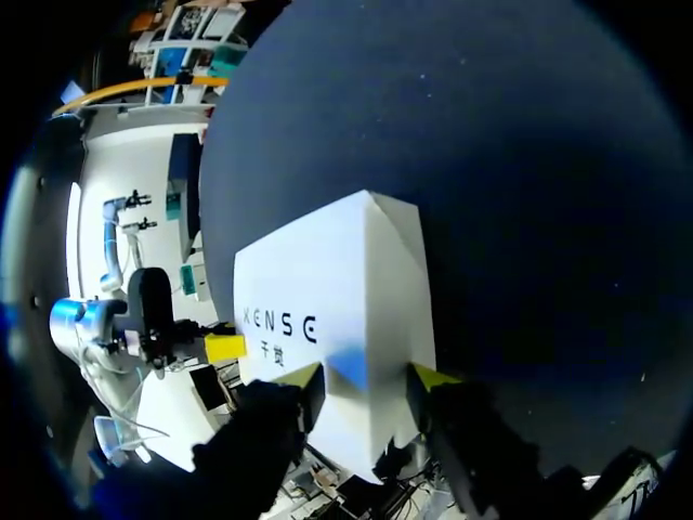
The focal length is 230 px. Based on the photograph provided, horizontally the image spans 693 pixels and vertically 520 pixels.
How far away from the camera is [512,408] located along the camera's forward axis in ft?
0.323

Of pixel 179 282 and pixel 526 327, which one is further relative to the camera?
pixel 179 282

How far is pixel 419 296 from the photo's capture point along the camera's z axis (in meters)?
0.118

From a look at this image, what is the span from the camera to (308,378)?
8.9 cm

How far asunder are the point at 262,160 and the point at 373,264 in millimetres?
232

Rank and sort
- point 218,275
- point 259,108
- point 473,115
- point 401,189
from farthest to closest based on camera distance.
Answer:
point 218,275, point 259,108, point 401,189, point 473,115

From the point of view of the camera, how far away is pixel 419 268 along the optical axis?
11.8 centimetres

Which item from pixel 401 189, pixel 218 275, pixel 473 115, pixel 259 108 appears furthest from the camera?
pixel 218 275

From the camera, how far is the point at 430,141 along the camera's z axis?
107 millimetres

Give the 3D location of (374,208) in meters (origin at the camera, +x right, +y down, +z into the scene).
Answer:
(0.006, -0.032, 0.102)

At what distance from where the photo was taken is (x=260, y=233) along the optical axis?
0.263 meters

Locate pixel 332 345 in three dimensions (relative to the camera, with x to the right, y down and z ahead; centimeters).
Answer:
(-1.5, 3.5, 11.4)

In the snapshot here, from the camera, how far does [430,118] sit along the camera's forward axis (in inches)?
4.03

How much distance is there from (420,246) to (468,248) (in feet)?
0.085

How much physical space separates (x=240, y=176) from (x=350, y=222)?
293 millimetres

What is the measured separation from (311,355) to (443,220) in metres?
0.107

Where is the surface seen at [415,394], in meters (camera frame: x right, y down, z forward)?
(0.026, 0.057, 0.097)

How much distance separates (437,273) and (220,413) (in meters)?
3.595

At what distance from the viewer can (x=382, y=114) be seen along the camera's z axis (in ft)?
0.398

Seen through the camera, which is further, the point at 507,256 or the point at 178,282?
the point at 178,282

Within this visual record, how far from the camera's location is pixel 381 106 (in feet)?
0.394

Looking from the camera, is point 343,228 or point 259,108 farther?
point 259,108

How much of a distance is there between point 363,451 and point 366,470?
1.8cm
